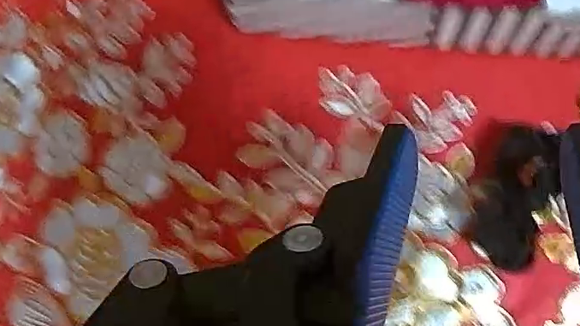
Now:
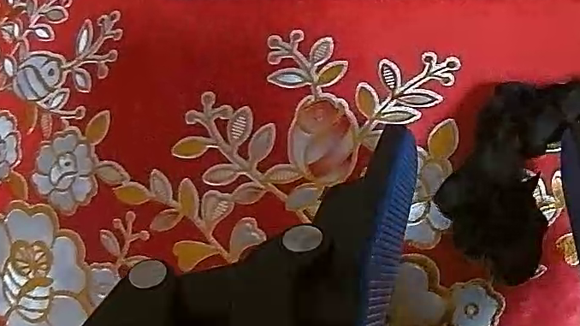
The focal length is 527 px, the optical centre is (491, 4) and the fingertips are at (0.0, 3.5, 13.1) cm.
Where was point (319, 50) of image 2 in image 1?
[365, 86]
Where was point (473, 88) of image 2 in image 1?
[486, 126]
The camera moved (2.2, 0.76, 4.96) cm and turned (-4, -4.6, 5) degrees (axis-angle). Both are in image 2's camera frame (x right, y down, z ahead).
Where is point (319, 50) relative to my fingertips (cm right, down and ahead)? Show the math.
In image 1: (365, 86)
Lens distortion: small
Corrected for the turn = (365, 86) rotated by (4, 4.6, -5) degrees = (416, 56)
Shift in x = 416 - 319 = 97 px
Pixels from centre = 416 - 491 = -75 px
Depth = (focal length · move right - pixels from centre · move ahead) / shift = (527 · 2.2 - (-75) · 4.96) / 97 = (1159.4 - (-372)) / 97 = 1531.4 / 97 = 15.8 cm
Right of the camera ≈ -5.4 cm
Down from the camera ≈ 1.4 cm
Offset = (right, down, depth) - fingertips = (-5.4, 1.4, 15.8) - (0.0, 3.5, 13.1) = (-5.4, -2.1, 2.7) cm
Would the fingertips close on that exact spot? no
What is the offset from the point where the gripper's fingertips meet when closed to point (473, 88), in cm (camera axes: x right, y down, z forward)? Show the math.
In image 1: (486, 126)
Lens distortion: small
Corrected for the turn = (486, 126) rotated by (4, 4.6, -5) degrees = (537, 86)
Shift in x = 537 - 473 = 64 px
Pixels from centre = 537 - 491 = 46 px
Depth = (focal length · move right - pixels from centre · move ahead) / shift = (527 · 2.2 - 46 · 4.96) / 64 = (1159.4 - 228.16) / 64 = 931.24 / 64 = 14.6 cm
Right of the camera = (x - centre x) · depth / focal length = (473 - 491) · 14.6 / 527 = -0.5 cm
Down from the camera = (y - centre y) · depth / focal length = (88 - 4) · 14.6 / 527 = 2.3 cm
Offset = (right, down, depth) - fingertips = (-0.5, 2.3, 14.6) - (0.0, 3.5, 13.1) = (-0.5, -1.2, 1.5) cm
Would the fingertips close on that exact spot? no
